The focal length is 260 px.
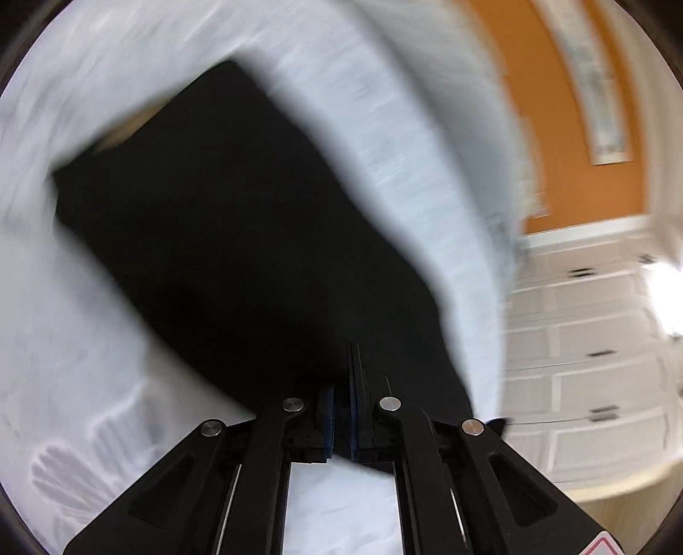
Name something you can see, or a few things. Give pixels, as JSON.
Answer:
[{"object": "black pants", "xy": [256, 239]}, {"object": "bed", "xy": [64, 342]}]

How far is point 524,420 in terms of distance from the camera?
123.8 centimetres

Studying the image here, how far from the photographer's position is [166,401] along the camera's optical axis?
10.4 cm

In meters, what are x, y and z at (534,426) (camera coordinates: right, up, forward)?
(1.211, -0.886, 1.168)

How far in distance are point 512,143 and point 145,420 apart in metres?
1.055

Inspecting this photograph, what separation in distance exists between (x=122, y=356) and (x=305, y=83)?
0.297 m

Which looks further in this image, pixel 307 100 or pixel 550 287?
pixel 550 287

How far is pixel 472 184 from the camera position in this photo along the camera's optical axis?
81.6 centimetres

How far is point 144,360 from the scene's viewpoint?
100 mm

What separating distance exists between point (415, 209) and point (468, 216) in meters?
0.497

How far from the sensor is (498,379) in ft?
3.019

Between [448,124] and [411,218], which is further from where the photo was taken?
[448,124]

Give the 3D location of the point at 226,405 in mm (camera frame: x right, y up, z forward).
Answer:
(-66, -67, 128)

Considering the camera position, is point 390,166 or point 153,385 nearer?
point 153,385

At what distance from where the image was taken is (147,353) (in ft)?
0.335

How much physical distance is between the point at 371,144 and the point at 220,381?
0.325m

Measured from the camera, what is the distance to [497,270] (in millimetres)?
1156

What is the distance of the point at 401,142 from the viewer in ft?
1.338
